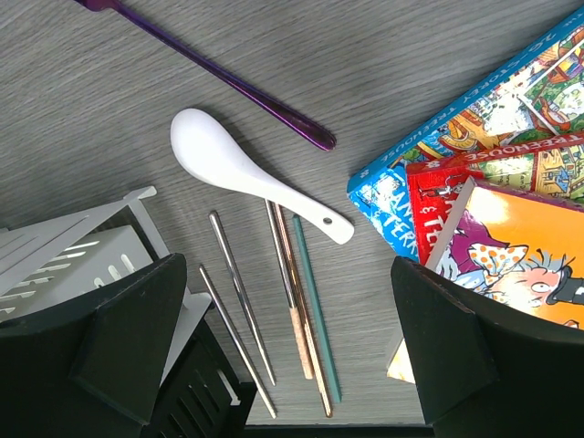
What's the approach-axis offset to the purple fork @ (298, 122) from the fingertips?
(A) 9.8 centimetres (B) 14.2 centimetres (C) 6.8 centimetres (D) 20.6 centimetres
A
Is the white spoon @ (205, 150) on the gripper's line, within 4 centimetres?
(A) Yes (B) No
B
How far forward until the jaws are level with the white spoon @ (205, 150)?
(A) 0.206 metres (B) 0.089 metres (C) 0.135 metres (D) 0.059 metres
B
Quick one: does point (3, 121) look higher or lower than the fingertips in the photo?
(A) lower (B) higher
B
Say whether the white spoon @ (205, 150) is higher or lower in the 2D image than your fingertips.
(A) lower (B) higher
B
